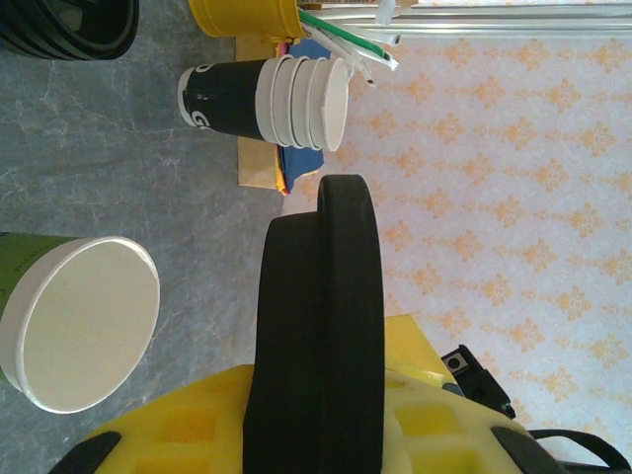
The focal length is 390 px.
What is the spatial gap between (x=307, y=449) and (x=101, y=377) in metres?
0.189

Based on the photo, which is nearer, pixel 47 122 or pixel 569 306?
pixel 47 122

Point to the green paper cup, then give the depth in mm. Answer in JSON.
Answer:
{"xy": [74, 331], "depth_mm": 202}

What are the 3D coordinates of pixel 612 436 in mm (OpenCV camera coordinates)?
(503, 332, 644)

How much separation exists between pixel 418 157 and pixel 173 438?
2.409ft

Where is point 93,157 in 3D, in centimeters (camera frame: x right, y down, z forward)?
(-17.4, -6.4, 30.7)

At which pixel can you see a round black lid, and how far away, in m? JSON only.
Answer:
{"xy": [316, 337], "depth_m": 0.068}

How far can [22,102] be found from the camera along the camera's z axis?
24.8 cm

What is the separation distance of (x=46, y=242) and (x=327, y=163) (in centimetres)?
63.0

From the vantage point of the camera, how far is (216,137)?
18.86 inches

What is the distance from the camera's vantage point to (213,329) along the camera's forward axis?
0.546 meters

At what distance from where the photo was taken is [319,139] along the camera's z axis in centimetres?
36.5

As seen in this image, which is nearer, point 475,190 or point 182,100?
point 182,100

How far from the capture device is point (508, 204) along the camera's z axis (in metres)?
0.691

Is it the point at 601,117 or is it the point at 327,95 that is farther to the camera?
the point at 601,117

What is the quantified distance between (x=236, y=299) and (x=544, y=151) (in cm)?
58.7

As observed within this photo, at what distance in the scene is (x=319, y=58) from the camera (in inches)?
14.01

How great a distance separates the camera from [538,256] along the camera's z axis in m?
0.675

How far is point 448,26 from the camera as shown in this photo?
70.6 cm
